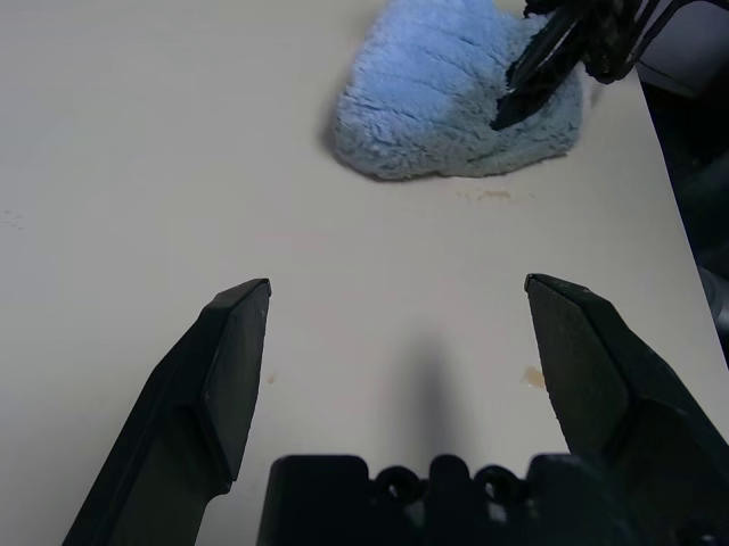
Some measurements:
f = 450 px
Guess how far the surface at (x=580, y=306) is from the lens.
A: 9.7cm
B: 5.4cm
A: 9.7cm
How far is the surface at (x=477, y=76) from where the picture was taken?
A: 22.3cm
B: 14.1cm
A: 22.3cm
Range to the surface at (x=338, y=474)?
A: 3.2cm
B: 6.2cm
B: 6.2cm
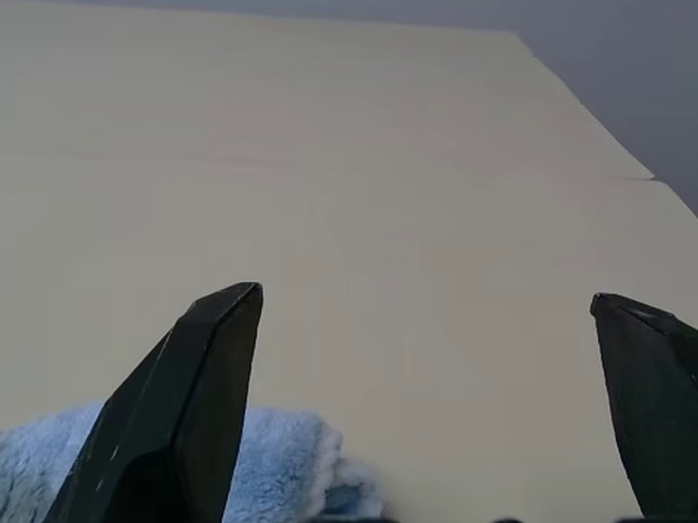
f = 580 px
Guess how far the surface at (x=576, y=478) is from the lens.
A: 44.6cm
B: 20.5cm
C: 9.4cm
B: 20.5cm
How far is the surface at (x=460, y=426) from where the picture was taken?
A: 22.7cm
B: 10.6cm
A: 22.7cm
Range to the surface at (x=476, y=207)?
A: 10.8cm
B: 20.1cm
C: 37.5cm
C: 37.5cm
